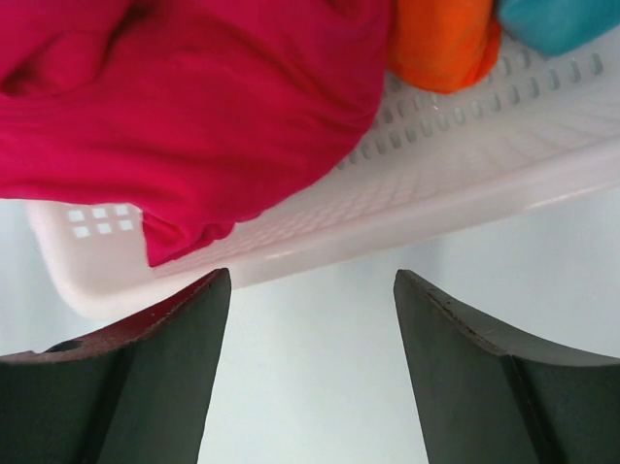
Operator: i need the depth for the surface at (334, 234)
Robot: The surface at (334, 234) sits about 17.4 centimeters away.
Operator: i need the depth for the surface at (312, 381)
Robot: The surface at (312, 381) sits about 27.9 centimeters away.
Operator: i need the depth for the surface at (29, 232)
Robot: The surface at (29, 232) sits about 39.7 centimeters away.
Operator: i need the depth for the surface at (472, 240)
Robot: The surface at (472, 240) sits about 22.7 centimeters away.
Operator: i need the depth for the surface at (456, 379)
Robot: The surface at (456, 379) sits about 8.7 centimeters away.
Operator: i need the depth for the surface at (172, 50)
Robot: The surface at (172, 50) sits about 16.8 centimeters away.
